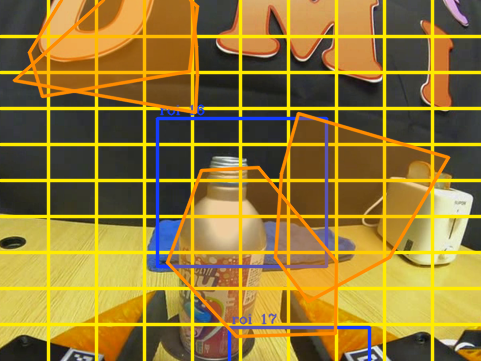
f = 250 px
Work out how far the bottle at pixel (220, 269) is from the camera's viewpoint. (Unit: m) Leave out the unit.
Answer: 0.139
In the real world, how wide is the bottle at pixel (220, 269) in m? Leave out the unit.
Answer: 0.052
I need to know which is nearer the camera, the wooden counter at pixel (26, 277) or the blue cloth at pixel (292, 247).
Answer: wooden counter
